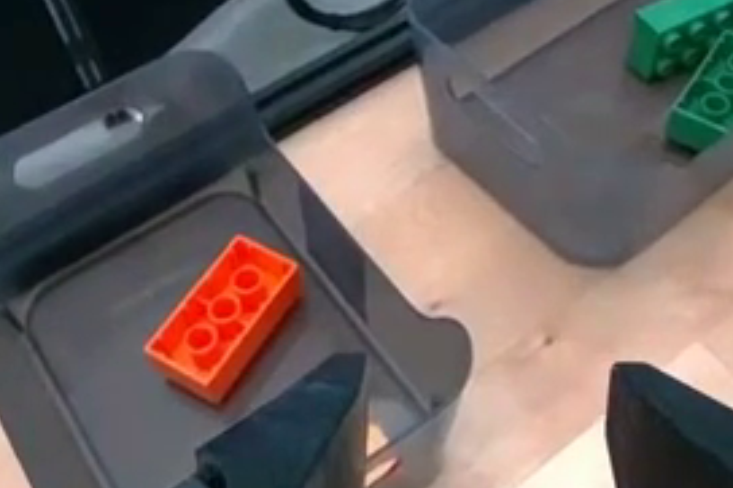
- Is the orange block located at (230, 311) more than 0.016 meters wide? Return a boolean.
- True
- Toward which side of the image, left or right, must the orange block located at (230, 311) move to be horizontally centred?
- Right
